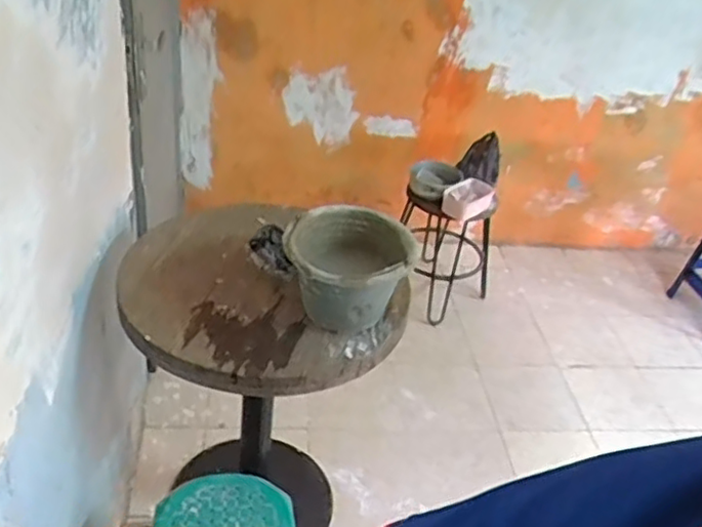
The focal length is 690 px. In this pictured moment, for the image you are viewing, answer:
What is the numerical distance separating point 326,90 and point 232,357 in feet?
5.712

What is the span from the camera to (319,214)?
133.0 cm

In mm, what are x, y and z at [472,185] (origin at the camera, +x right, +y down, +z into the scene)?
(416, -268, 2344)

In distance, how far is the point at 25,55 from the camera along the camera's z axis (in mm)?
934

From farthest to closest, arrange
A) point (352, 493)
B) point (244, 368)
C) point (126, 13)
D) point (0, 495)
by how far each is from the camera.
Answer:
1. point (352, 493)
2. point (126, 13)
3. point (244, 368)
4. point (0, 495)

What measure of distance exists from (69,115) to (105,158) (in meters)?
0.269

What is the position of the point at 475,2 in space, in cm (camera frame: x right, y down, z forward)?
(41.7, -87.8, 231.0)

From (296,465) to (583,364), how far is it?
1.176 meters

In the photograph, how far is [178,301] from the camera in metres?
1.291

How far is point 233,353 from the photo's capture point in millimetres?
1212

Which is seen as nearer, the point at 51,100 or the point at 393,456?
the point at 51,100

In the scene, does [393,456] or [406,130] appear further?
[406,130]

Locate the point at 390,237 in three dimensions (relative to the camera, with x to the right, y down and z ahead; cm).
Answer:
(7.5, -4.9, 128.6)

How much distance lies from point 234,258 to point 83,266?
0.286 m

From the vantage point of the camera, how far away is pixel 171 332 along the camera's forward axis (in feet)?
4.025

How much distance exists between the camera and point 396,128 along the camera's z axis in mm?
2670

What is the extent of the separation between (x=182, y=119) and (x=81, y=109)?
4.633 feet

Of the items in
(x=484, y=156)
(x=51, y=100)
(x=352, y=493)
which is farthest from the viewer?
(x=484, y=156)

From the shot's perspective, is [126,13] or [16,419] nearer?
[16,419]

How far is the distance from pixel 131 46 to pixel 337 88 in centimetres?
116.2

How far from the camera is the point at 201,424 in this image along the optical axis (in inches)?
80.75

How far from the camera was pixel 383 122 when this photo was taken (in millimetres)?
2705

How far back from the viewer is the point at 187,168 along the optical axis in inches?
109.65
